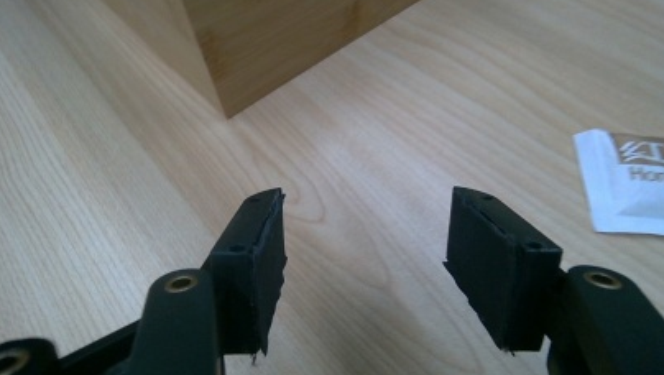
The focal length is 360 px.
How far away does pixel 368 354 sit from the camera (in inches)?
4.67

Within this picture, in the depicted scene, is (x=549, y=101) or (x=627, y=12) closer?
(x=549, y=101)

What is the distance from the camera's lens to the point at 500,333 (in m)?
0.072

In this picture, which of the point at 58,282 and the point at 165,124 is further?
the point at 165,124

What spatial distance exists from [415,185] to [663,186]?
9.9cm

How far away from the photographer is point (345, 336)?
12.1 centimetres

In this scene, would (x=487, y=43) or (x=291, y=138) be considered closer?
(x=291, y=138)

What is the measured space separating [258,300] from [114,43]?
0.201 metres

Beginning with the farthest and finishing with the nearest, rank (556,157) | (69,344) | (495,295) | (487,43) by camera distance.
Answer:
(487,43) > (556,157) > (69,344) > (495,295)

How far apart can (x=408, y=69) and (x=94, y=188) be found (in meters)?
0.159

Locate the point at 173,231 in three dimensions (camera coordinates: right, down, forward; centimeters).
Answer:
(-6.3, 1.7, 14.3)

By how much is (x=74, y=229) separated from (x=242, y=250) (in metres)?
0.116

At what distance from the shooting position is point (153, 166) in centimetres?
15.8

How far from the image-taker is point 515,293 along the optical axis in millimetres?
68

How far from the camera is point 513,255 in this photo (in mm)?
67

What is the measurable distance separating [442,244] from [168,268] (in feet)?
0.345

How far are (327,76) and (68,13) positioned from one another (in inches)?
6.57

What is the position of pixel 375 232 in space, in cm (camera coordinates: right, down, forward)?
(1.7, 1.8, 14.1)

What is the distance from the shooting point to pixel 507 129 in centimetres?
16.7

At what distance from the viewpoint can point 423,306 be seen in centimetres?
12.6

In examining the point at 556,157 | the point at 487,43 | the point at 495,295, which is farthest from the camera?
the point at 487,43

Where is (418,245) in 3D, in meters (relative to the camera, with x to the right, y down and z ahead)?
(0.034, 0.023, 0.138)

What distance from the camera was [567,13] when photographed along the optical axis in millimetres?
213
